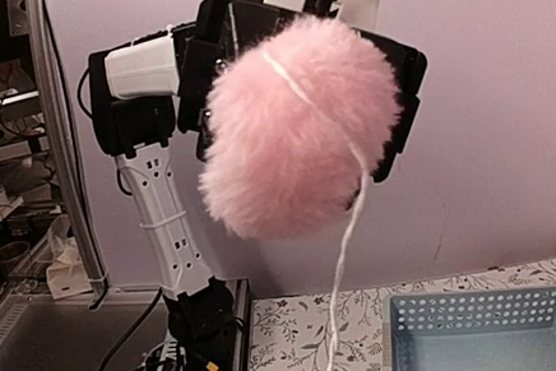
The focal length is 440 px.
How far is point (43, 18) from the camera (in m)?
0.583
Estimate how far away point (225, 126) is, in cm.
9.3
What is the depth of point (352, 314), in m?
0.696
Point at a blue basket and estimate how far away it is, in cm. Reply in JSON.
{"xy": [467, 353], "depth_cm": 57.6}
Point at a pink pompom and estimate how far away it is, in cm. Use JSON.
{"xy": [283, 171], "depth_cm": 9.3}
